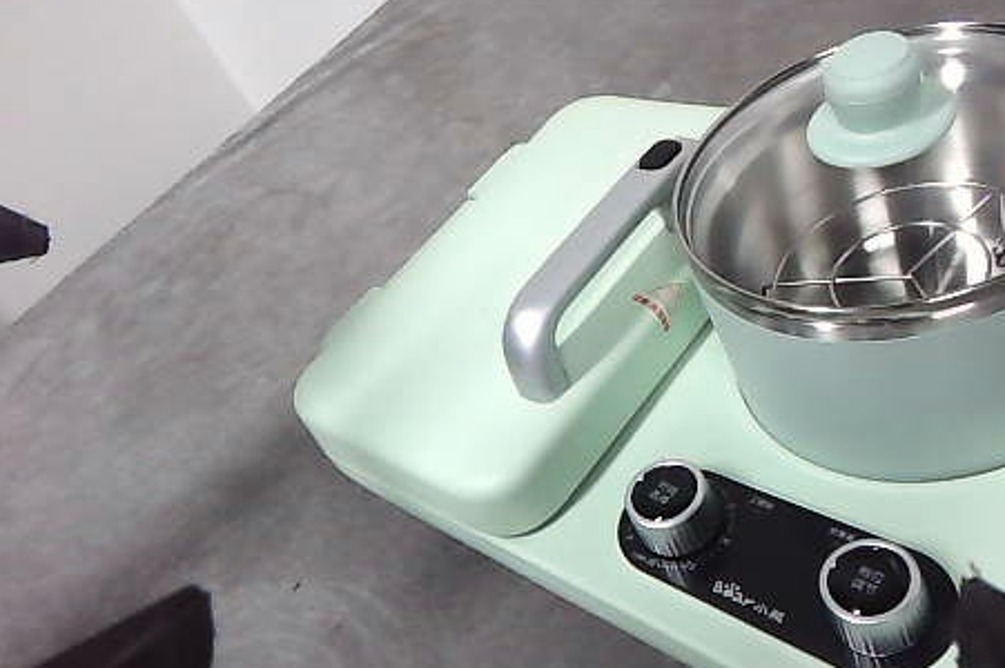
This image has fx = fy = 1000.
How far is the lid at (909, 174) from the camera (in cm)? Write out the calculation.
Real size: about 9.8 cm
Opposite edges: (870, 34), (949, 318)
Size in the image = sqrt((949 - 870)^2 + (318 - 34)^2) = 295 px
Distance = focal length * real size / size in the image = 1000 * 9.8 / 295 = 33.2 cm
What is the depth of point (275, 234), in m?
0.796
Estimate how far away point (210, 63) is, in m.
1.624
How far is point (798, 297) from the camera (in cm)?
37.6
